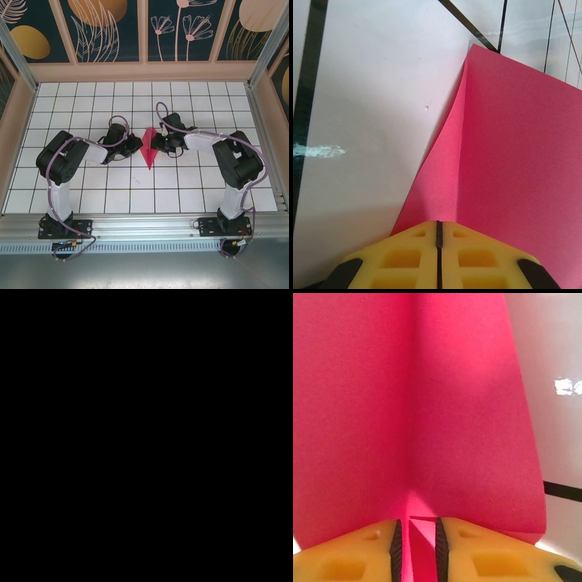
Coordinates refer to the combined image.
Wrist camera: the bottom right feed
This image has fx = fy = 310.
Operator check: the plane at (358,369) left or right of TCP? Left.
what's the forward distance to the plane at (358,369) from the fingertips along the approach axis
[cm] Around 1.6 centimetres.
